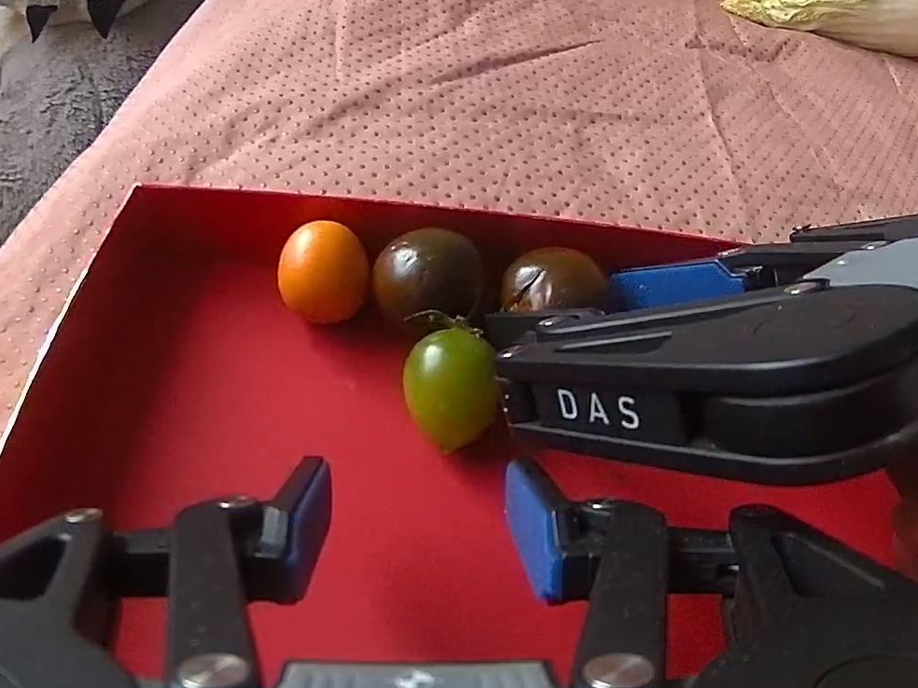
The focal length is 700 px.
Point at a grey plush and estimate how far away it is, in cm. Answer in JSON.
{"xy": [38, 49], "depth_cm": 62.6}
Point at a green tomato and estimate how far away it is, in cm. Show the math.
Pixel: (450, 389)
Edges: (427, 335), (479, 437)
Apparent size = sqrt((479 - 427)^2 + (437 - 335)^2) = 114 px
Actual size ≈ 3.3 cm
Depth = focal length * actual size / apparent size = 700 * 3.3 / 114 = 20.3 cm
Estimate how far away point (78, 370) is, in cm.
19.7
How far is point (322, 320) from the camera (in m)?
0.22
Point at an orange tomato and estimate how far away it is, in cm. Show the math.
Pixel: (324, 272)
Edges: (323, 220), (323, 324)
Apparent size = 324 - 220 = 104 px
Actual size ≈ 3.4 cm
Depth = focal length * actual size / apparent size = 700 * 3.4 / 104 = 22.9 cm
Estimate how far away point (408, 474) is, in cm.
20.0
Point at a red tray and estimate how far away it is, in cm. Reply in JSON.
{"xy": [184, 459], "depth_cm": 19.6}
